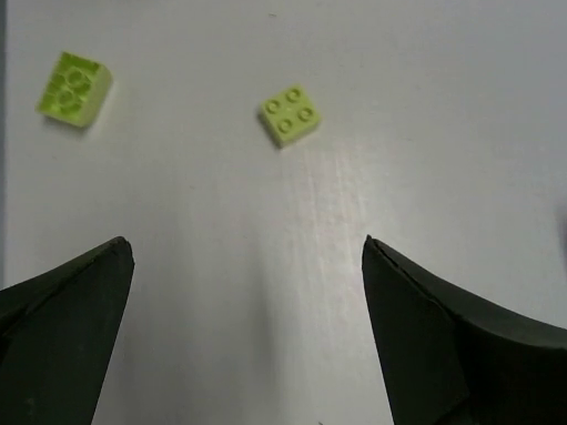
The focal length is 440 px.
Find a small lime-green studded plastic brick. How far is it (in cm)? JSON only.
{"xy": [79, 83], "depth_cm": 29.8}
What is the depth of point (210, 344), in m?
0.29
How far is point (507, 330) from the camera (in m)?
0.07
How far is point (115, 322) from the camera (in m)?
0.14
